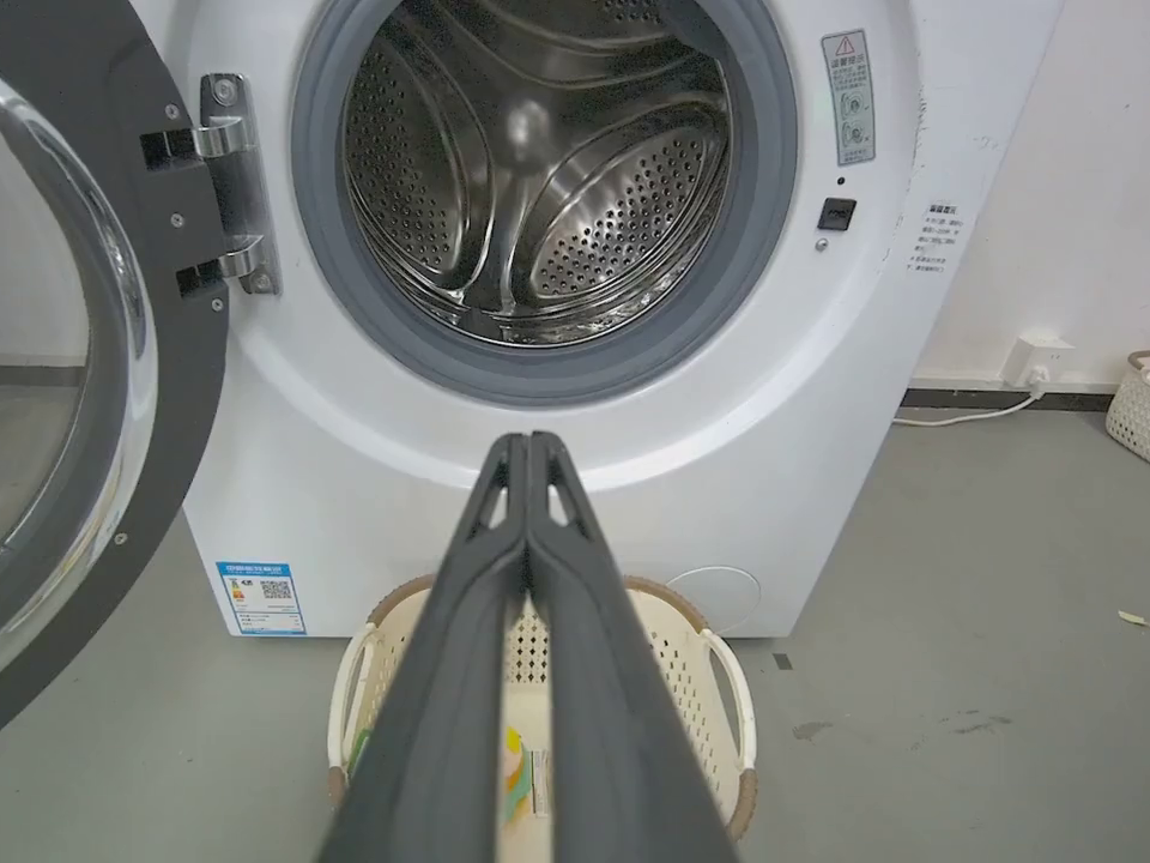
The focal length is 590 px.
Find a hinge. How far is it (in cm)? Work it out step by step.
Pixel: (225, 142)
Opposite edges: (213, 73), (251, 292)
Size in the image = √((251 - 213)² + (292 - 73)²) = 222 px
Physical size ≈ 13.9 cm
Depth = focal length · physical size / size in the image = 590 · 13.9 / 222 = 36.9 cm
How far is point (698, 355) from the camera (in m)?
0.466
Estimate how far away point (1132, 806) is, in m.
0.525
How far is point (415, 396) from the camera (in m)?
0.475
